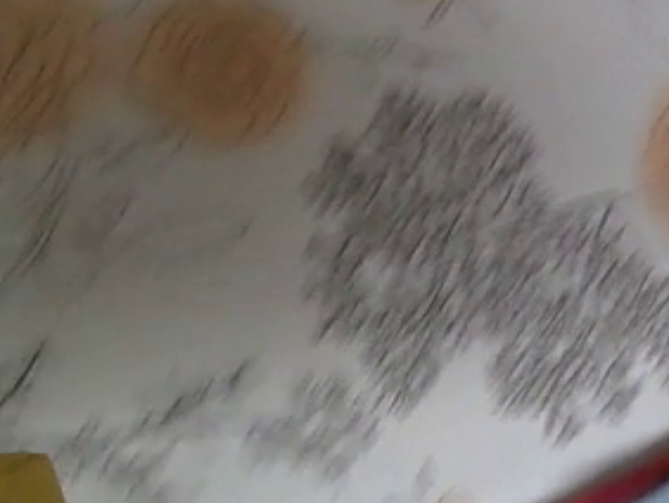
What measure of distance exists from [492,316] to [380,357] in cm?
2.3

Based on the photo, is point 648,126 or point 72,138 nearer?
point 72,138

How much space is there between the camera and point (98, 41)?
16.3 cm

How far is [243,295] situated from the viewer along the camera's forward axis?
16.6 centimetres

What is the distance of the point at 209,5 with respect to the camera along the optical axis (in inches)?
6.56

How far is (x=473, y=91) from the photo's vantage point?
0.176m

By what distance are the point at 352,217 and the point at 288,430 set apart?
3.8cm

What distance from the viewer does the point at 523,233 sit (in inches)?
6.97

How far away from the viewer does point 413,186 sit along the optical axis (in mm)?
173

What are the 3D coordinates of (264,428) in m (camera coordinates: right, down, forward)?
(-0.011, 0.030, 0.166)

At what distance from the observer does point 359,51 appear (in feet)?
0.564

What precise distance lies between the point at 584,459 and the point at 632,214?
0.161 ft

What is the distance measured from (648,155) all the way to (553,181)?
0.023 m

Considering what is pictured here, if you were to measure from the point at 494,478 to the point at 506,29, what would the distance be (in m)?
0.086

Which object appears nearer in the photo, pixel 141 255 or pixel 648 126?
pixel 141 255

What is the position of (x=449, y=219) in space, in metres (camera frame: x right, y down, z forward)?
(0.022, -0.006, 0.174)

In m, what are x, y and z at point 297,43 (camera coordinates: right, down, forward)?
(-0.006, -0.038, 0.170)

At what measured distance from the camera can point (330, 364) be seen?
16.8 cm

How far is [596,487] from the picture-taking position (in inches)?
6.99
